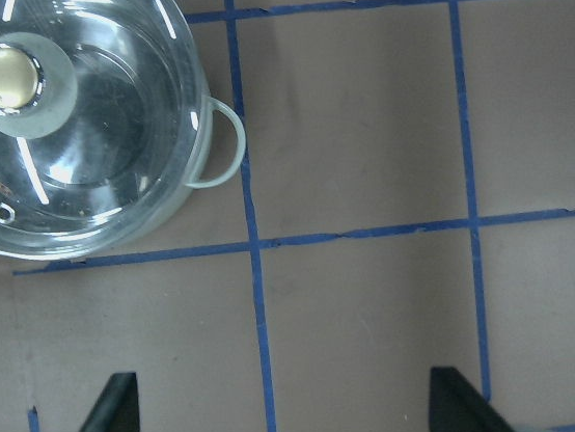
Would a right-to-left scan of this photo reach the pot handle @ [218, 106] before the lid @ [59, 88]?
yes
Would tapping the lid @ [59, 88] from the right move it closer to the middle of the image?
no
